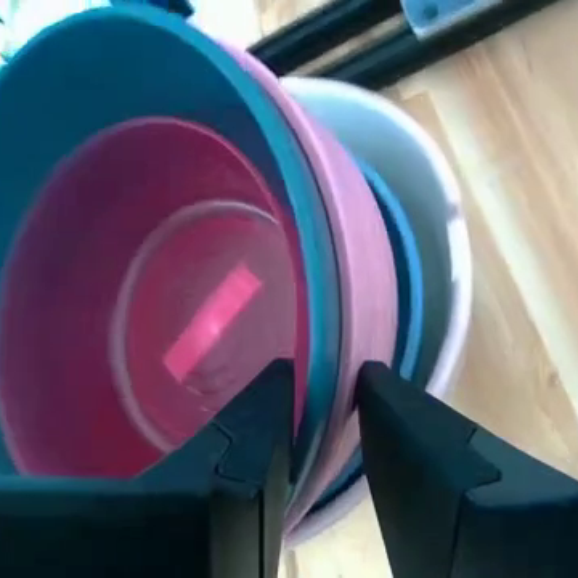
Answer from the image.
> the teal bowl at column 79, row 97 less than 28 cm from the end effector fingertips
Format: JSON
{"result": true}
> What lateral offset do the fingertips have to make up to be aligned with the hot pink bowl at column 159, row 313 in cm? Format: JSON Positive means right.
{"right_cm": -5.4}
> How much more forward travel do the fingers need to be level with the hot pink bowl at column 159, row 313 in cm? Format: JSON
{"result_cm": 8.3}
